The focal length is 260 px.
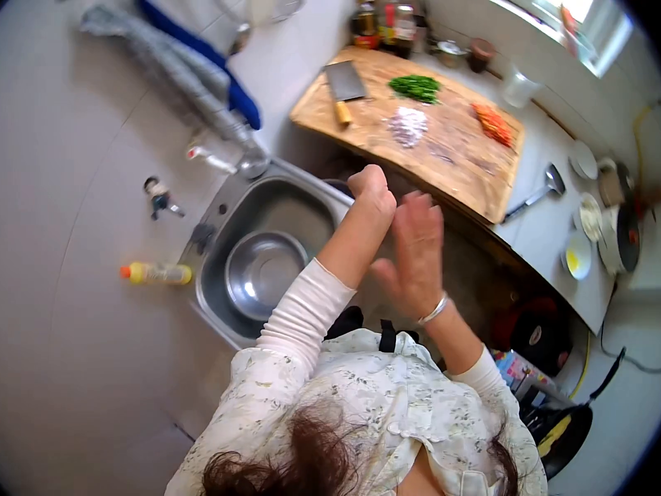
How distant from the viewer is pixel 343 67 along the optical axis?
692mm

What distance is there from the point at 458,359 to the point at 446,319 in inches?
2.74

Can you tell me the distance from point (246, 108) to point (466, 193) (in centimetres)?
59.3

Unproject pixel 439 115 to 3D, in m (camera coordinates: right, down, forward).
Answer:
(0.331, -0.389, 0.632)

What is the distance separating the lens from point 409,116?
1.998 feet

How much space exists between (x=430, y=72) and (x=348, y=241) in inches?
29.52

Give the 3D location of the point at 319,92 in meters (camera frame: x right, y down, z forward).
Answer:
(-0.024, -0.482, 0.685)

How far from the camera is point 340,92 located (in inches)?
26.05

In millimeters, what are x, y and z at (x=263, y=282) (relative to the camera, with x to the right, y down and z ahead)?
(-203, 105, 754)

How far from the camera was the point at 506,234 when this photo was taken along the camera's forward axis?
0.598 m

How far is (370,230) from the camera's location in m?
0.323

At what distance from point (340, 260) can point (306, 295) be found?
2.38 inches

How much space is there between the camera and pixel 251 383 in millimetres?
225

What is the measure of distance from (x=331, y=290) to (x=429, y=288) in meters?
0.124

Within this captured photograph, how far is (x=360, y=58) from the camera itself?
69.6 centimetres

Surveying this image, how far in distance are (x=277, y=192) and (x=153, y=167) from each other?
371 millimetres

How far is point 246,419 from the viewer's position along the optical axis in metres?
0.183

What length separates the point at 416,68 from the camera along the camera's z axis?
677mm
